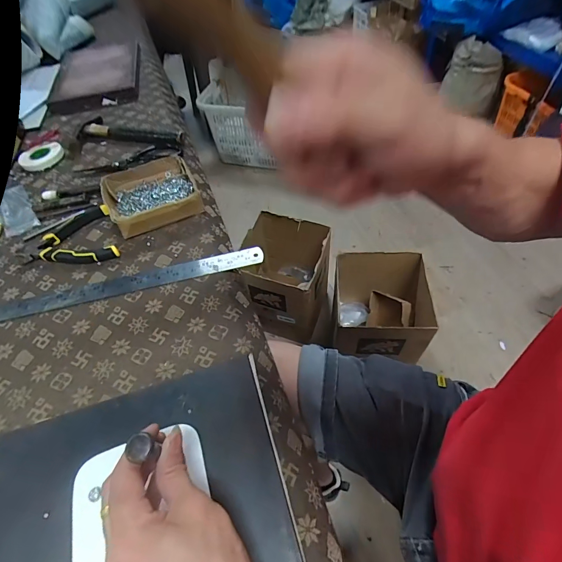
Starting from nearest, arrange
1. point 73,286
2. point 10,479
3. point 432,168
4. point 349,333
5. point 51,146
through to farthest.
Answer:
1. point 432,168
2. point 10,479
3. point 73,286
4. point 51,146
5. point 349,333

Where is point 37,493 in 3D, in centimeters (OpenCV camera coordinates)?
(-22.7, 19.8, 31.5)

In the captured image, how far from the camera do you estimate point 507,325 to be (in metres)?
1.152

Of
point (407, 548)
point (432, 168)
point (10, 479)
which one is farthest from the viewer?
point (407, 548)

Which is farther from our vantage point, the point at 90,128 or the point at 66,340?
the point at 90,128

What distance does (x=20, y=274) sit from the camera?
0.482 meters

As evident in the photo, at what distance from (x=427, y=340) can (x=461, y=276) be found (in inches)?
23.41

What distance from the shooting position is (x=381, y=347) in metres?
0.918

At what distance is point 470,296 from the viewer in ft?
4.330

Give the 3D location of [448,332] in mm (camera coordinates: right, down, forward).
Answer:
(586, 178, 1183)

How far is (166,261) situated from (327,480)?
598 mm

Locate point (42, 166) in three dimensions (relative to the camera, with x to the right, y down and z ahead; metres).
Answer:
(-0.444, -0.213, 0.631)

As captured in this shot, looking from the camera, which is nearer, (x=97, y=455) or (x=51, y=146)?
(x=97, y=455)

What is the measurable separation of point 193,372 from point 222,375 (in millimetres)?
36

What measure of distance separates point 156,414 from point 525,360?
351 millimetres

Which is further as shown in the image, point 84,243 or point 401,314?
point 401,314

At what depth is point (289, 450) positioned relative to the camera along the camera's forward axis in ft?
1.105

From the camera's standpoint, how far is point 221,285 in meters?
0.451

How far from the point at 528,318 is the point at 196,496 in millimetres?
1270

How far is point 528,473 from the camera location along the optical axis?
0.807 ft

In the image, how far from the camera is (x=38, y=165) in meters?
0.630

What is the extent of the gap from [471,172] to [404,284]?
2.744ft

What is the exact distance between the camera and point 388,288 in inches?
41.42
